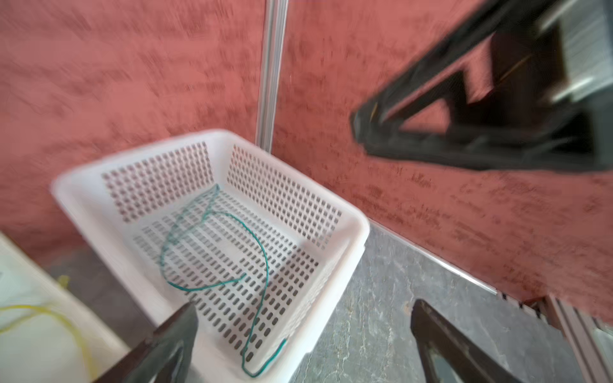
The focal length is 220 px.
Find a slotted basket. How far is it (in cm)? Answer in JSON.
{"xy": [124, 197], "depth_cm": 32.3}
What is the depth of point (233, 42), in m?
0.42
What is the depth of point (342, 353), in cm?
28.5
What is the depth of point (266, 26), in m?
0.47
